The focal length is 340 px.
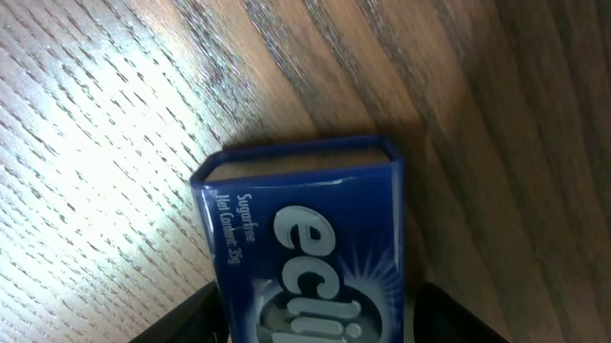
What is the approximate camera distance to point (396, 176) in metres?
0.061

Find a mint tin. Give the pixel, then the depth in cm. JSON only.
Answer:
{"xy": [316, 251], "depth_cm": 6.4}

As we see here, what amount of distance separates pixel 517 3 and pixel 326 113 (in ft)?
0.148

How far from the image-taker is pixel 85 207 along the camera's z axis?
87 mm

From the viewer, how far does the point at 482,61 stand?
7.3 cm

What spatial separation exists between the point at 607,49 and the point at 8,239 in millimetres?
150

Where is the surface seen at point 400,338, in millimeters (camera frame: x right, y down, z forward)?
(21, 37, 74)

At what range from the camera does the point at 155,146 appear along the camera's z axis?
8.1cm

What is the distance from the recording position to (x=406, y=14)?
7.0 centimetres

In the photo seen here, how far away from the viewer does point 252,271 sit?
6.7 cm

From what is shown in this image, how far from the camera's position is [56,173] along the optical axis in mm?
84

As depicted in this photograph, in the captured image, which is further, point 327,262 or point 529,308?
point 529,308

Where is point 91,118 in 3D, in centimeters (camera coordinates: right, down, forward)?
(-4.8, -1.2, 7.9)

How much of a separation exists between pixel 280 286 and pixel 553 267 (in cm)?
7.9

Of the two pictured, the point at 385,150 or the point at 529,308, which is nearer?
the point at 385,150

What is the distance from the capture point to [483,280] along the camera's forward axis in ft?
0.311
